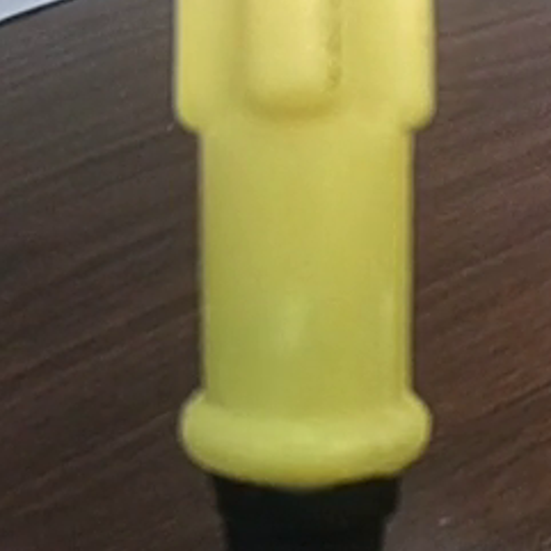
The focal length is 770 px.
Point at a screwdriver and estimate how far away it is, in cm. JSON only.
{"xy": [307, 35], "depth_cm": 4.7}
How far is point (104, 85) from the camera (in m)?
0.331
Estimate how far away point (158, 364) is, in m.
0.210
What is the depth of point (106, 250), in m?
0.247
